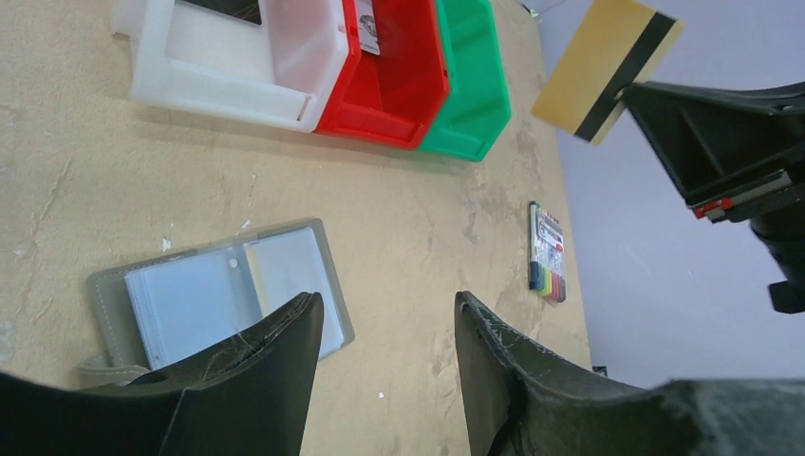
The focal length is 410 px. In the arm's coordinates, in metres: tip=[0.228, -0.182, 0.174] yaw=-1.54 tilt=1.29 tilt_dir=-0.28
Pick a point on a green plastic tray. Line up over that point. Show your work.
Green plastic tray: at (474, 116)
Where the gripper would land: (212, 326)
Offset right in the image ≈ 0.247 m
Offset up in the image ≈ 0.257 m
Image right, in the arm's axes = (cos(yaw), sin(yaw)) = (cos(-1.54), sin(-1.54)) = (0.031, -1.000)
Image up, in the arm's axes = (-sin(yaw), cos(yaw)) = (1.000, 0.031)
Move = offset right × image right + offset up × image up = 0.247 × (0.031, -1.000) + 0.257 × (1.000, 0.031) = (0.265, -0.239) m
New position = tip + move = (0.228, -0.182) + (0.265, -0.239) = (0.493, -0.421) m
Length of the move = √(0.265² + (-0.239)²) = 0.357 m
Lined up already (within 0.02 m)? 0.357 ≥ 0.02, so no
